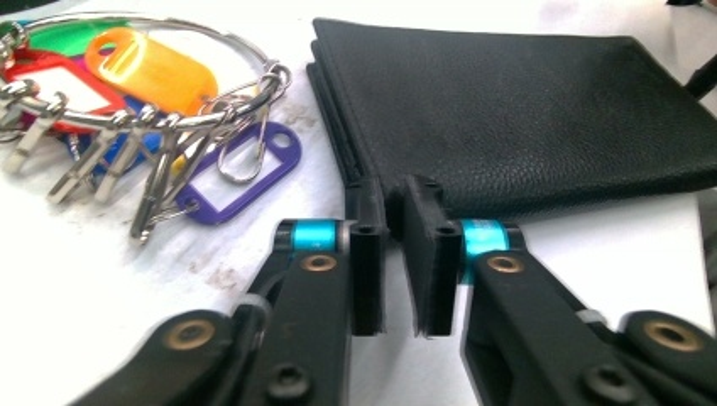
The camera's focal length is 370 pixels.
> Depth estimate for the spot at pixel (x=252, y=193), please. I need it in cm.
approximately 12.2 centimeters
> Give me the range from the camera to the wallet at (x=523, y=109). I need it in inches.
approximately 5.9 inches
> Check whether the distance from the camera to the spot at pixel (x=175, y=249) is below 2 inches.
no
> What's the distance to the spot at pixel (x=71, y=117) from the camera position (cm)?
approximately 9.4 centimeters
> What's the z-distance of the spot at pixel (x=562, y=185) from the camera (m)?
approximately 0.123 meters
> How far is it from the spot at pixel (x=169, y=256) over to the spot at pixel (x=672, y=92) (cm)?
approximately 23.3 centimeters
